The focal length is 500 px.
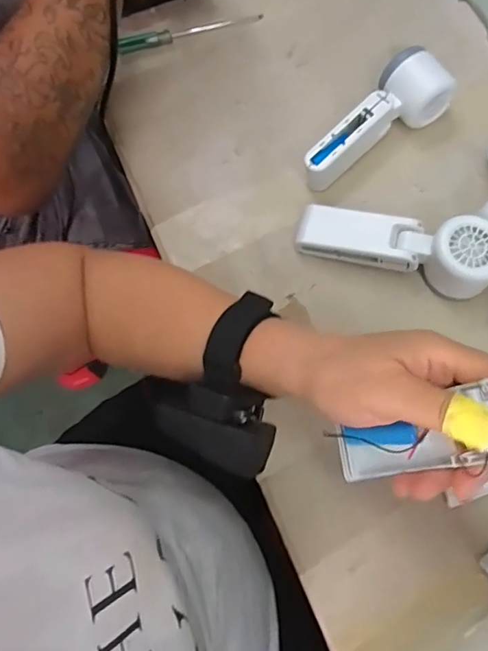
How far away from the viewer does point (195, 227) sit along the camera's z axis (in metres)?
0.447

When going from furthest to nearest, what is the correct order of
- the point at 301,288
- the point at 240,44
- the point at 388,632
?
1. the point at 240,44
2. the point at 301,288
3. the point at 388,632

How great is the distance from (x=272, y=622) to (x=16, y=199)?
42.7cm

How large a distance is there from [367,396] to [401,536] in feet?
0.567

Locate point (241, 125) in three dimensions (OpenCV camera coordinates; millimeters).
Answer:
(0, -194, 457)

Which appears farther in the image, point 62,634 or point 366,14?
point 366,14

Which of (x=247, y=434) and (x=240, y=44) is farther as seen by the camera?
(x=240, y=44)

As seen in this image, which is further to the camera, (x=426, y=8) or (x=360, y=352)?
(x=426, y=8)

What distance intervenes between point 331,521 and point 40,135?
1.208 feet

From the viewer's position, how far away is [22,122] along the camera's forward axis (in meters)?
0.386

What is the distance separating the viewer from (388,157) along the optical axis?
439mm

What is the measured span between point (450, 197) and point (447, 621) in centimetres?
32.8

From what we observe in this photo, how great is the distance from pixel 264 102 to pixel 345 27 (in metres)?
0.123

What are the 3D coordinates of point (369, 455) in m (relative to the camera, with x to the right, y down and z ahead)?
(0.079, 0.075, 0.303)

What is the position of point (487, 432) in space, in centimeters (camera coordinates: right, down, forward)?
(11.4, 4.8, 22.1)

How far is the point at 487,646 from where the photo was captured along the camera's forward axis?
1.114ft

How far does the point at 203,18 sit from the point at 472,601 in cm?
56.6

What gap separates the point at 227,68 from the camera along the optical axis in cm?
48.3

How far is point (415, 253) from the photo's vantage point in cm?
37.8

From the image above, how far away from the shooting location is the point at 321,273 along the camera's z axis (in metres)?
0.423

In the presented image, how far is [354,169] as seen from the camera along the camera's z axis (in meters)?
0.439

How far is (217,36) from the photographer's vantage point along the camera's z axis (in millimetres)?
491

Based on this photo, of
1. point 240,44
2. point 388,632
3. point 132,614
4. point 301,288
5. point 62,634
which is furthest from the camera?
point 240,44
